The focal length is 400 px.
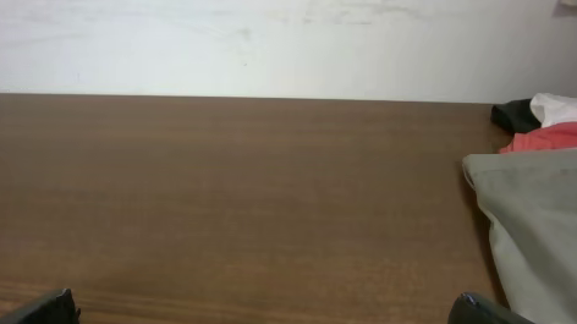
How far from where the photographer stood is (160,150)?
0.484 metres

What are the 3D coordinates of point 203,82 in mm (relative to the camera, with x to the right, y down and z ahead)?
(-136, -127, 627)

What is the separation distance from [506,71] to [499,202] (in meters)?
0.322

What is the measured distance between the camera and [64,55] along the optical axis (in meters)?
0.606

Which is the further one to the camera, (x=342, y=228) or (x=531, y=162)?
(x=531, y=162)

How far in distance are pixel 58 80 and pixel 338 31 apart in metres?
0.457

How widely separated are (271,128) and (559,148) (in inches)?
13.05

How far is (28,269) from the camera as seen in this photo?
0.313m

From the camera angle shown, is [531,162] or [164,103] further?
[164,103]

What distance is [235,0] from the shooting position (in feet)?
1.844

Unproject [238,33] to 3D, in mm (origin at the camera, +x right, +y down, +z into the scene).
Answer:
(-74, -191, 586)

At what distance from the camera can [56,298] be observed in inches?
3.25

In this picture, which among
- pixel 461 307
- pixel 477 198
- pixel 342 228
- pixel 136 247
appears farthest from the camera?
pixel 477 198

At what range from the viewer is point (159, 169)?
0.448m

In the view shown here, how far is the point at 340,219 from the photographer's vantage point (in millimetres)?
379

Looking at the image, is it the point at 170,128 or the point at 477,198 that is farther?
the point at 170,128

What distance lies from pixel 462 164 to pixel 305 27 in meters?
0.294

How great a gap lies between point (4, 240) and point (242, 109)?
0.349 metres

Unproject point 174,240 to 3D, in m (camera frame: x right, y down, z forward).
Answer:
(-0.103, 0.070, 0.349)

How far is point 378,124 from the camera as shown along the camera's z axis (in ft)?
1.836

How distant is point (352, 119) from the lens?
22.62 inches

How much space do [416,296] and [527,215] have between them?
0.129 metres

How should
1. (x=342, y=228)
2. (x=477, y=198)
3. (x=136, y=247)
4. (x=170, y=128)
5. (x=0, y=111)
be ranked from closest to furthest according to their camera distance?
(x=136, y=247) < (x=342, y=228) < (x=477, y=198) < (x=170, y=128) < (x=0, y=111)
